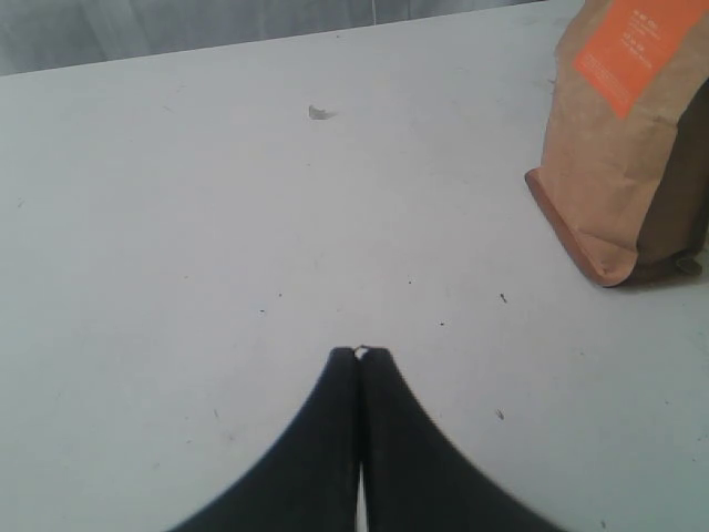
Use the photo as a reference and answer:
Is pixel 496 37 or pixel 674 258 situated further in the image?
pixel 496 37

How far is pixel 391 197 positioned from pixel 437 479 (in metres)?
0.34

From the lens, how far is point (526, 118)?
47.3 centimetres

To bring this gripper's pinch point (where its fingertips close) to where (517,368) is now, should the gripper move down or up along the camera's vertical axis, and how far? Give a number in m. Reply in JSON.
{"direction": "down", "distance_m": 0.034}

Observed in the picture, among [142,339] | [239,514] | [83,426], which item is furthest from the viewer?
[142,339]

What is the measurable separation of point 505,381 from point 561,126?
6.29 inches

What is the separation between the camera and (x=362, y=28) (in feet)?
2.23

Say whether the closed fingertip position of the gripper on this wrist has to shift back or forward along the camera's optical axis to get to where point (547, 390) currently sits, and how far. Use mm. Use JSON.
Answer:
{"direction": "forward", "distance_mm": 152}

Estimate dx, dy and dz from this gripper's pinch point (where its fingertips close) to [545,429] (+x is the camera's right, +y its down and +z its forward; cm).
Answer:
(8.8, 5.6, 13.7)

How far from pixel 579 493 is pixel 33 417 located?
0.27 m

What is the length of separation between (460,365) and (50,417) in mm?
219

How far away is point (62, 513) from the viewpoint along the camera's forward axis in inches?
9.89

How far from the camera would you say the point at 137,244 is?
1.292ft

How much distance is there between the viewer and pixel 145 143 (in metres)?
0.51

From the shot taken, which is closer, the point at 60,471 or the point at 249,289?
the point at 60,471

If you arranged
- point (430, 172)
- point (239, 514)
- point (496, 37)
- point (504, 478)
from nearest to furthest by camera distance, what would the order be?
point (239, 514), point (504, 478), point (430, 172), point (496, 37)

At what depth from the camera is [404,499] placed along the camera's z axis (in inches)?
2.56

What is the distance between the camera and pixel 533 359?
11.27 inches

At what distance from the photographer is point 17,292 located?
0.37 metres

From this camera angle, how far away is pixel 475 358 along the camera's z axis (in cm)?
29.1

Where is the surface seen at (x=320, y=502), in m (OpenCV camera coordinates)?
(-0.004, 0.030, 0.064)

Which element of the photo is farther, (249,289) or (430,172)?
(430,172)

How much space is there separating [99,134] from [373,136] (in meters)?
0.27

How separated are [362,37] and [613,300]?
463 millimetres

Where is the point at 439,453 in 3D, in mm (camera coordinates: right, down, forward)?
(12, 30, 77)

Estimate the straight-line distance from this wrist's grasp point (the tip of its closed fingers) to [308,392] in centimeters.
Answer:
17.5

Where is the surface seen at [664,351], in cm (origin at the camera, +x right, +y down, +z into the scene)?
(15.9, 5.6, 28.2)
